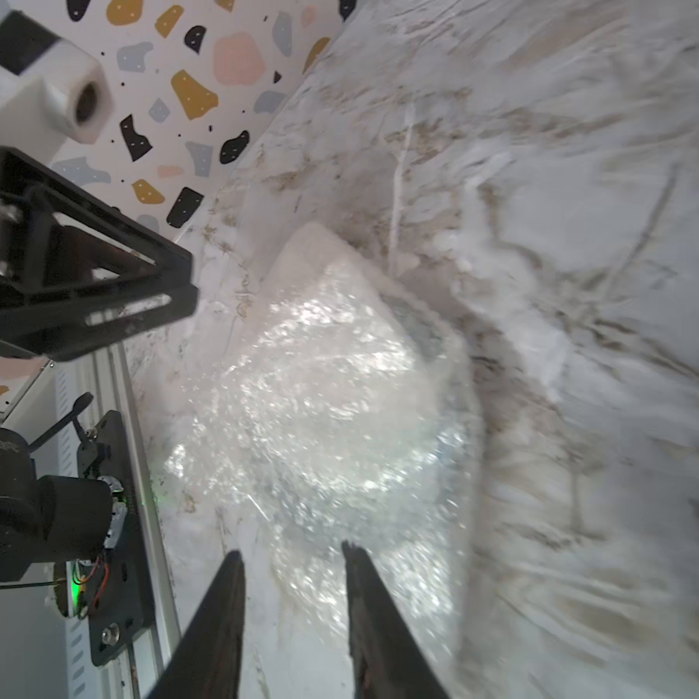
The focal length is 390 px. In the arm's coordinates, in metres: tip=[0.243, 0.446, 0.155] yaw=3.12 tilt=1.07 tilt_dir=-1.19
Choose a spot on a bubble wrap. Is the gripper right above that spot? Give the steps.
Bubble wrap: at (336, 433)
Going straight down, the gripper lands at: (448, 570)
Gap right in the picture ≈ -0.042 m
Gap up in the picture ≈ 0.062 m
Picture right, in the arm's axes = (cos(yaw), sin(yaw)) = (cos(3.12), sin(3.12)) = (-1.000, 0.022)
Picture up, in the arm's axes = (-sin(yaw), cos(yaw)) = (-0.022, -1.000)
Move = gap right · picture right + gap up · picture up = -0.042 · (-1.000, 0.022) + 0.062 · (-0.022, -1.000) = (0.041, -0.063) m
Target = tip + move = (0.243, 0.446) + (0.041, -0.063) = (0.284, 0.383) m
Distance to move = √(0.041² + (-0.063)²) = 0.075 m
Lined up (within 0.02 m)? 0.075 ≥ 0.02, so no
